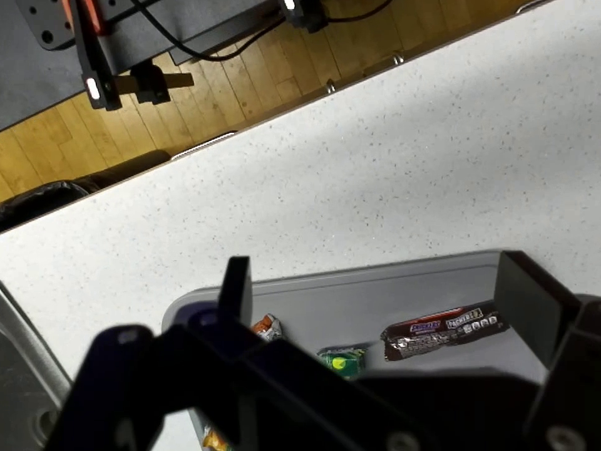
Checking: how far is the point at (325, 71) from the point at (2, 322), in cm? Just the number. 98.2
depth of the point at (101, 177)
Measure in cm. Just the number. 101.5
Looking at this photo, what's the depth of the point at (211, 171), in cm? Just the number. 46.4
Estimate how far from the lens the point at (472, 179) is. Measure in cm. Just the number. 44.1
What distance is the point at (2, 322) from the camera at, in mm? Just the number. 567
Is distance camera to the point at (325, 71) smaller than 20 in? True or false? False.
